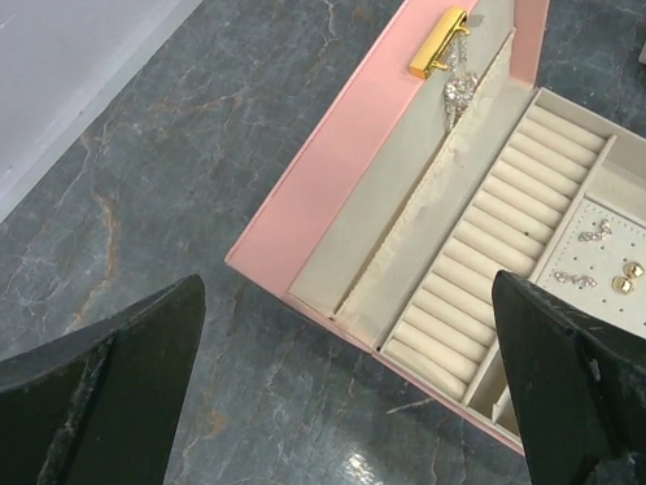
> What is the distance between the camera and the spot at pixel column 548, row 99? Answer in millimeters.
Around 356 millimeters.
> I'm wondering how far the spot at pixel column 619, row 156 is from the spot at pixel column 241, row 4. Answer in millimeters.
I get 370 millimeters.
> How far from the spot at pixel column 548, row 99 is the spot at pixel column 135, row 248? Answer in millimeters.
It's about 356 millimeters.
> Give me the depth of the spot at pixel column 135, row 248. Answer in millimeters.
450 millimeters from the camera.
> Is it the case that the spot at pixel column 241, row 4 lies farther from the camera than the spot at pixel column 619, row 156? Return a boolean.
true
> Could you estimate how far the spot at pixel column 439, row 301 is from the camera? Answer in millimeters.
Around 346 millimeters.
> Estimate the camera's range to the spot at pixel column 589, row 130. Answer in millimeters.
It's 358 millimeters away.
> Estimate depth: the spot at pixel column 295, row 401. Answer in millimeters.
Approximately 409 millimeters.
